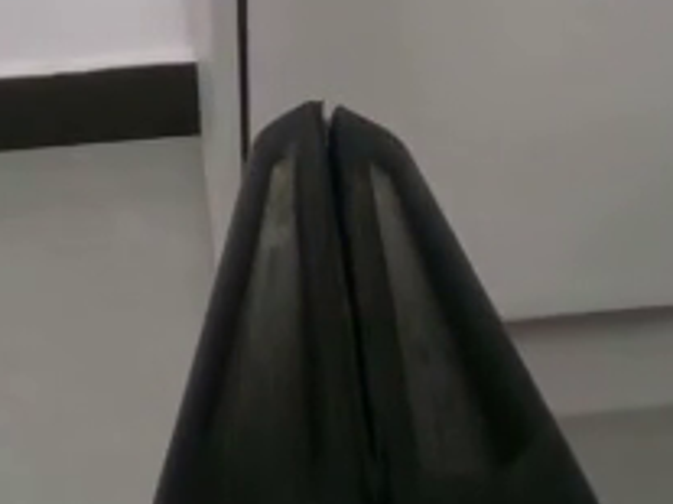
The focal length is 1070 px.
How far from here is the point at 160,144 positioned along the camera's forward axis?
27.97 inches

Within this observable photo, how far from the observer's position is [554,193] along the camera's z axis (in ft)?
1.422

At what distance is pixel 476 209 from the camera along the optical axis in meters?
0.435

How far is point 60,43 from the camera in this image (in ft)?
2.106

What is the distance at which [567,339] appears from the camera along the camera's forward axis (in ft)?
2.108

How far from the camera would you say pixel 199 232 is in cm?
67.9

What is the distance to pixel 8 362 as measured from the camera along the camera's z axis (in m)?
0.626

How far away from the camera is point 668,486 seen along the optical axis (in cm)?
62.7

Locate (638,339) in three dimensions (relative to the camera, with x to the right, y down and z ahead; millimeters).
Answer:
(176, 51, 651)

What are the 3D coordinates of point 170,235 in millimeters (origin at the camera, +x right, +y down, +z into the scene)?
(-109, -11, 678)

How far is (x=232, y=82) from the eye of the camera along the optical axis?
361 mm

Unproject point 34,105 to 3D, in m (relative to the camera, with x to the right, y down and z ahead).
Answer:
(-0.197, -0.095, 0.668)

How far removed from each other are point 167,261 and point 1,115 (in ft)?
0.477
